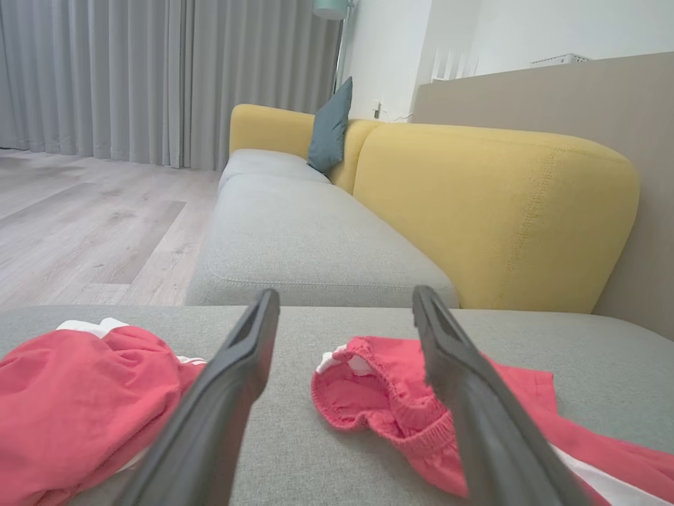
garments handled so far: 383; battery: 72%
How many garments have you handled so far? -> 383 garments
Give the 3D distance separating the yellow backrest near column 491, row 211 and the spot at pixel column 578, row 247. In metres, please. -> 0.189 meters
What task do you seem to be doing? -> Picking up or folding clothes
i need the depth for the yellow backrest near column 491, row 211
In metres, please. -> 0.739 meters
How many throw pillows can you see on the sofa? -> There is one throw pillow on the sofa.
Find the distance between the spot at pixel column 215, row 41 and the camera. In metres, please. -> 3.146 meters
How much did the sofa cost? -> I can't tell the sofa's price from this photo.
